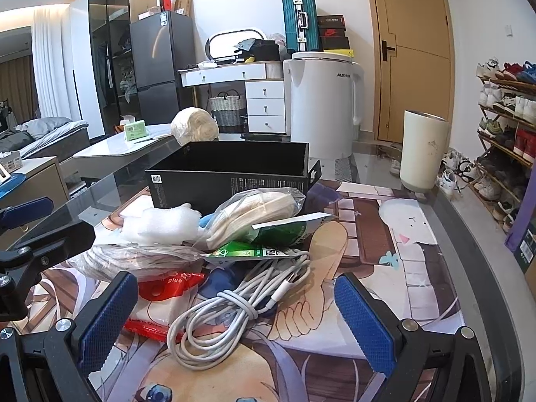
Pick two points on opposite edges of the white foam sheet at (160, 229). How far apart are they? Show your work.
True span ≈ 3.1 cm
Opposite edges: (159, 208), (162, 245)
Span in pixels = sqrt((162 - 159)^2 + (245 - 208)^2) = 37 px
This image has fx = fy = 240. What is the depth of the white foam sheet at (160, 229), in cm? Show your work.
Distance from the camera = focal length * true span / span in pixels = 240 * 3.1 / 37 = 20.1 cm
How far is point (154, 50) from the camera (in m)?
1.91
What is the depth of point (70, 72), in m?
2.39
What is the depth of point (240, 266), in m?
0.22
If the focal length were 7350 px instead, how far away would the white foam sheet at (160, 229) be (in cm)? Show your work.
Distance from the camera = focal length * true span / span in pixels = 7350 * 3.1 / 37 = 615.8 cm
